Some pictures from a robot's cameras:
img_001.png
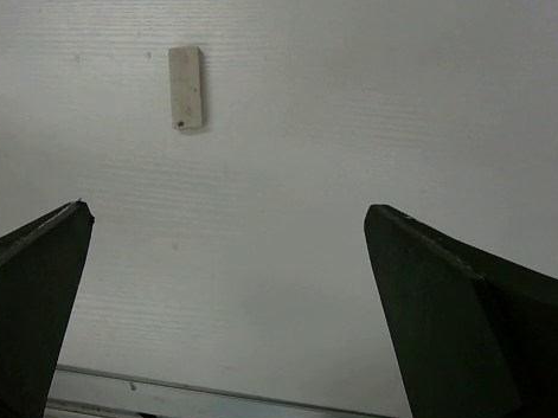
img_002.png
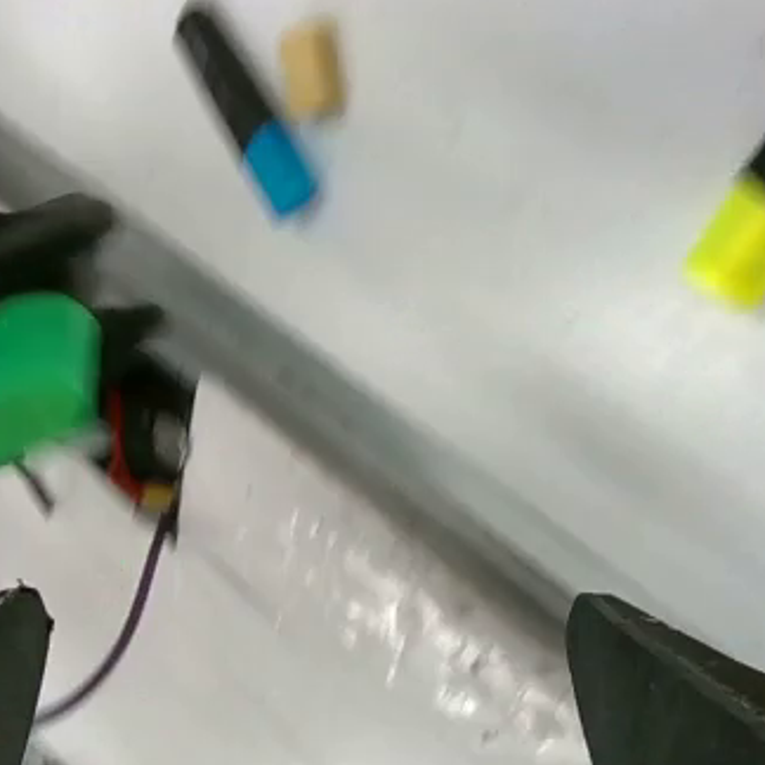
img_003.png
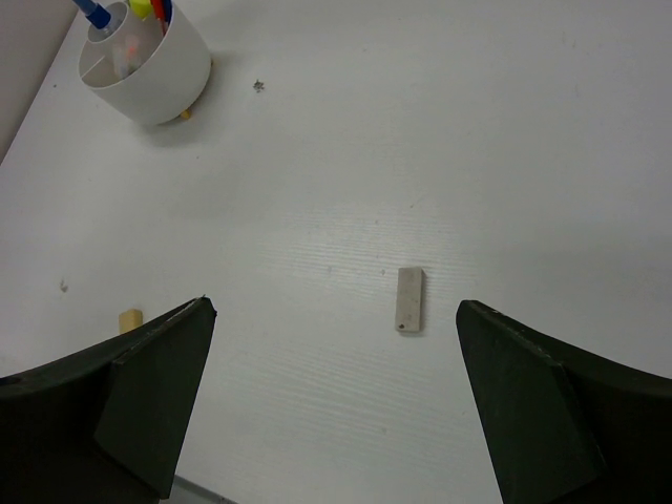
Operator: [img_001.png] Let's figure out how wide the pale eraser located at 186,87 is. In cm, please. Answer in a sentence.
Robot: That'd be about 2.1cm.
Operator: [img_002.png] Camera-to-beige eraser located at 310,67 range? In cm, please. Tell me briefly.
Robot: Estimated at 36.8cm.
